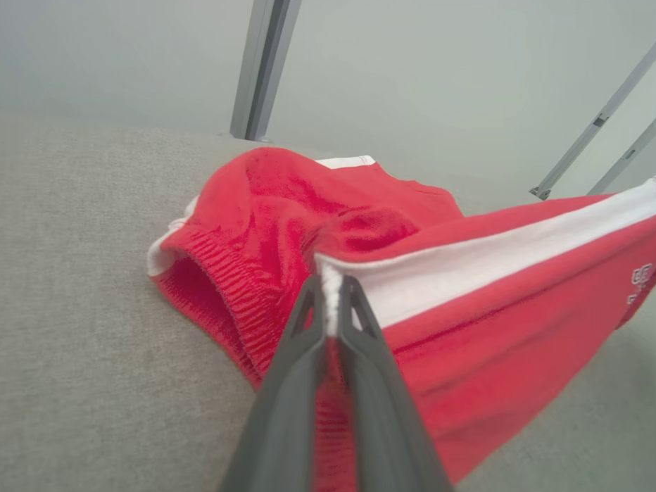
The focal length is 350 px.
What depth would a depth sensor at the camera report for point [607, 458]? A rough figure will do. Answer: 0.19m
What depth would a depth sensor at the camera report for point [162, 260]? A rough figure will do. Answer: 0.16m
What depth would a depth sensor at the camera report for point [468, 270]? A rough figure will do. Answer: 0.13m
What depth would a depth sensor at the camera report for point [630, 210]? A rough figure will do. Answer: 0.20m
What depth would a depth sensor at the camera report for point [105, 324]? A rough figure will do. Answer: 0.15m
What depth would a depth sensor at the camera report for point [476, 380]? A rough figure will do. Answer: 0.14m
Please verify whether the lens is less than 0.1m from point [545, 452]. Answer yes or no. Answer: no
